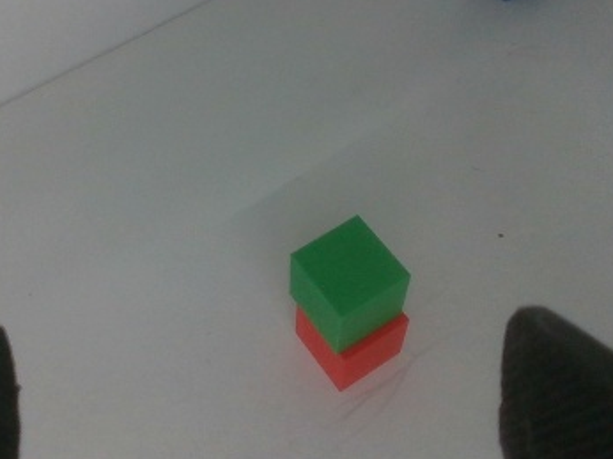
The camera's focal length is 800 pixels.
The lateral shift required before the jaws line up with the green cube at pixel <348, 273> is 5.7 centimeters right.
